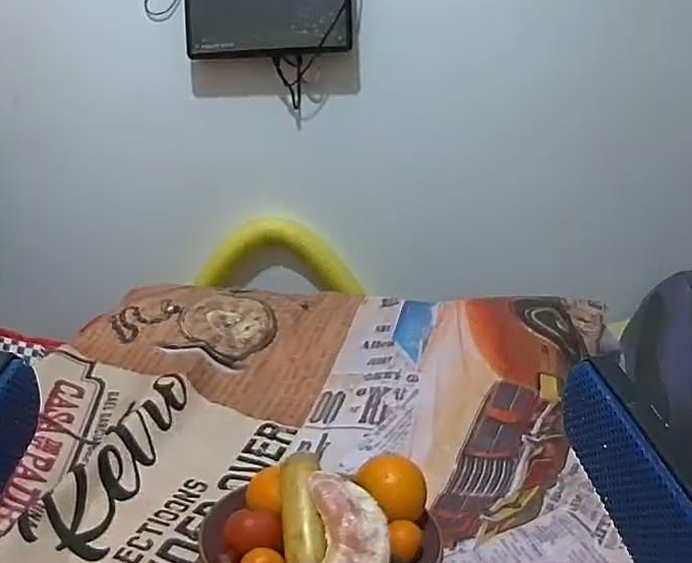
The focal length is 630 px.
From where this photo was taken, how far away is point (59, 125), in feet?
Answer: 5.0 ft
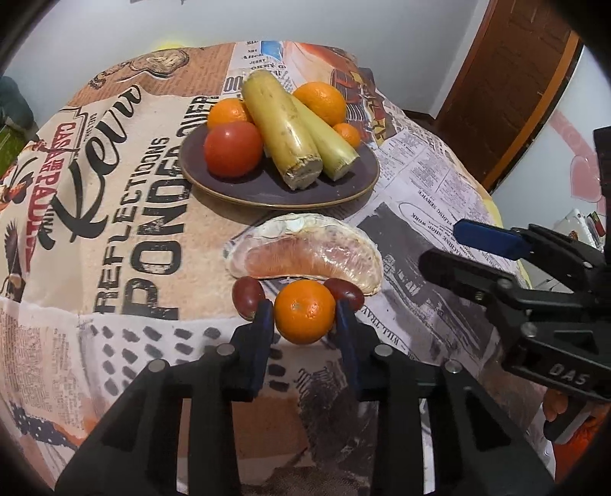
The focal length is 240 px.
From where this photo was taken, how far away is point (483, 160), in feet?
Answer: 4.6 ft
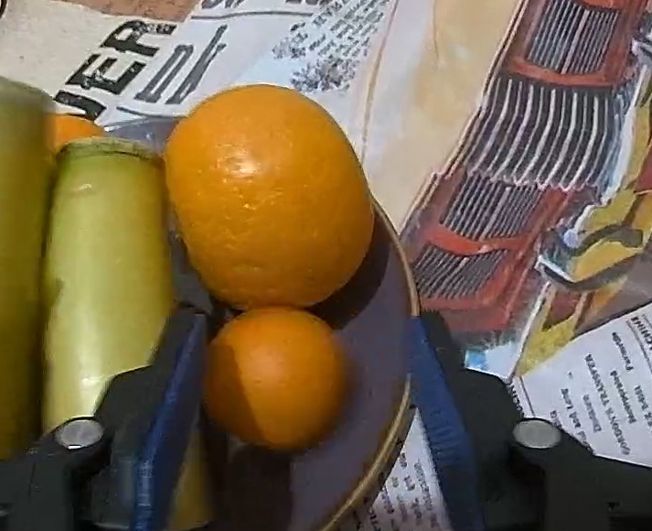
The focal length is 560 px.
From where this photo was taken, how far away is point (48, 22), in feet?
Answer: 1.0 ft
